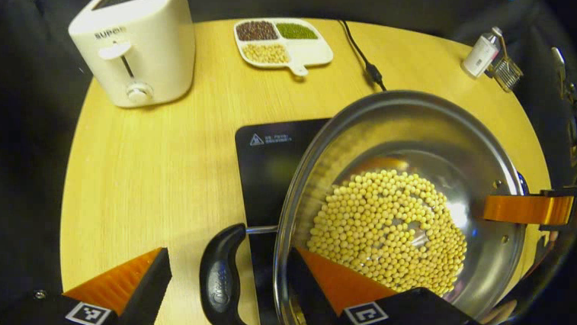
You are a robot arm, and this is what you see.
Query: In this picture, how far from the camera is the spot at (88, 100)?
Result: 26.9 cm
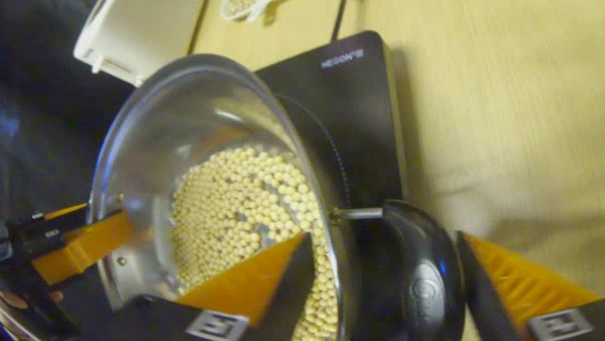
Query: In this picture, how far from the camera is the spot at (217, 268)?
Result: 25.2 cm
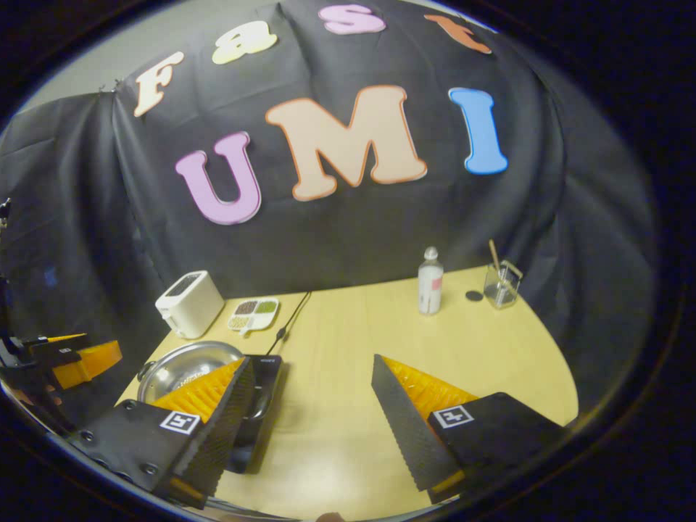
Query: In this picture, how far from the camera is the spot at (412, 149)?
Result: 51.0 cm
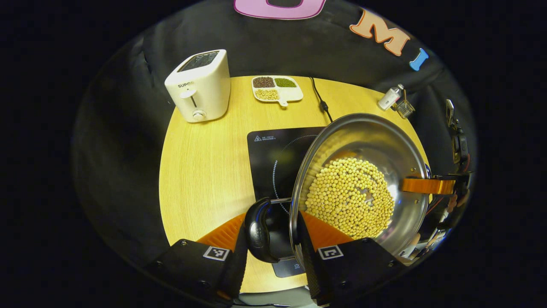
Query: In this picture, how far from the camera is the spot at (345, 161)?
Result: 20.4 cm
